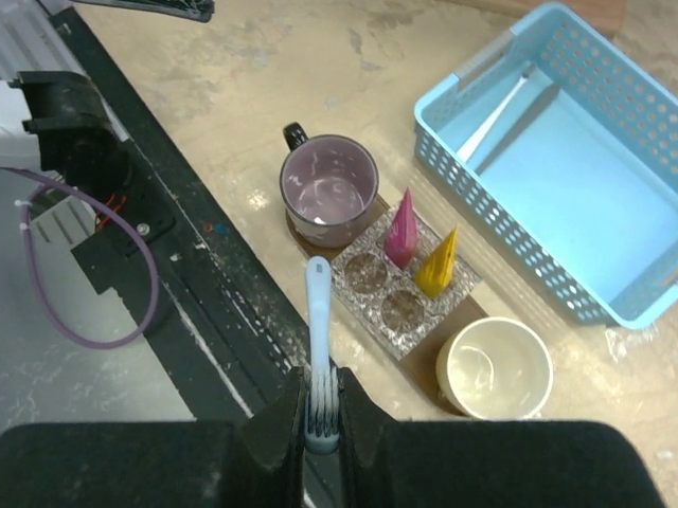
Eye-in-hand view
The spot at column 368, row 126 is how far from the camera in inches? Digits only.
21.7
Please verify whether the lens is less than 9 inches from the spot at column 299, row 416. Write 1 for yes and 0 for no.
1
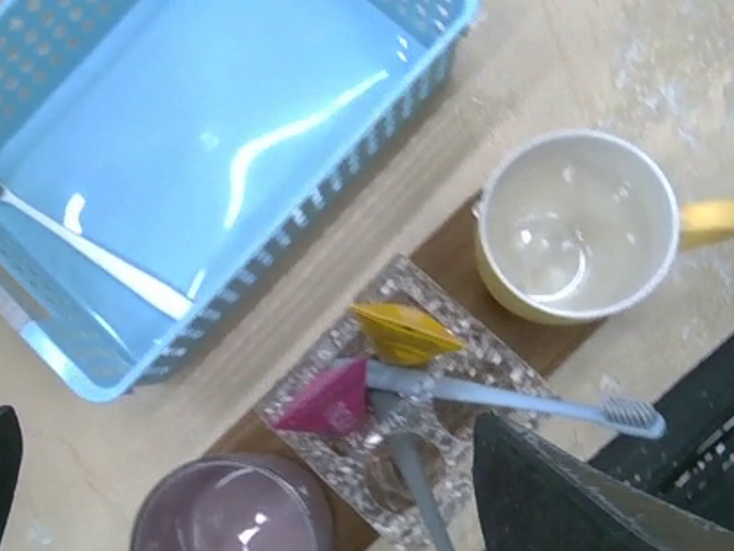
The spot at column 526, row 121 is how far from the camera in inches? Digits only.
18.8
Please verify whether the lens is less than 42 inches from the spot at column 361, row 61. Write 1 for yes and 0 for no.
1
